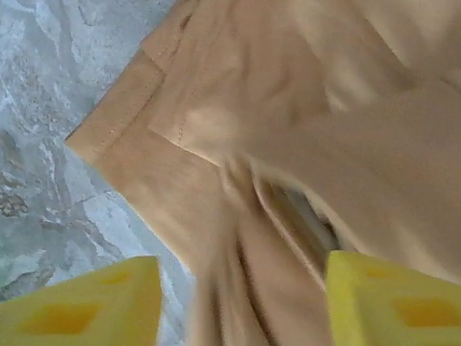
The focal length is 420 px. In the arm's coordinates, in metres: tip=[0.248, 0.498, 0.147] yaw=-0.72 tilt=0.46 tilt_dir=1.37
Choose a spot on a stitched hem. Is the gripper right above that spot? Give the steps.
Stitched hem: pixel (105, 132)
Spot straight below the gripper: (296, 181)
Gap right in the image ≈ -0.109 m
Gap up in the image ≈ 0.021 m
Image right, in the arm's axes = (cos(yaw), sin(yaw)) = (cos(-0.72), sin(-0.72)) = (0.752, -0.659)
Image up, in the arm's axes = (-sin(yaw), cos(yaw)) = (0.659, 0.752)
Move = gap right × image right + gap up × image up = -0.109 × (0.752, -0.659) + 0.021 × (0.659, 0.752) = (-0.068, 0.088) m
Goal = tip + move = (0.248, 0.498) + (-0.068, 0.088) = (0.180, 0.586) m
Length of the move = √((-0.068)² + 0.088²) = 0.111 m
Lined up (within 0.02 m)? 0.111 ≥ 0.02, so no
